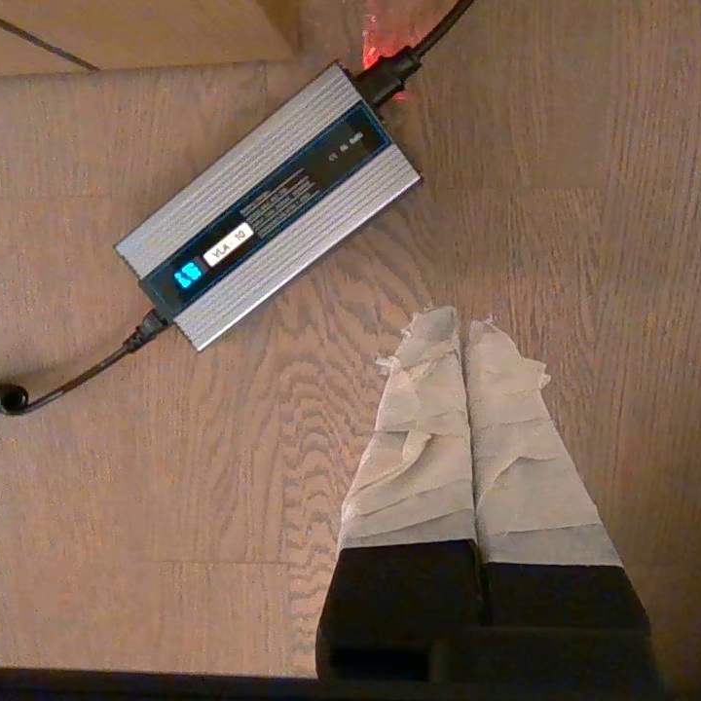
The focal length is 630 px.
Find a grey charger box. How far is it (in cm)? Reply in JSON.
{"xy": [316, 168], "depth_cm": 44.7}
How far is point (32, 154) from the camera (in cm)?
49.0
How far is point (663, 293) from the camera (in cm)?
50.6
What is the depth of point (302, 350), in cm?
52.2
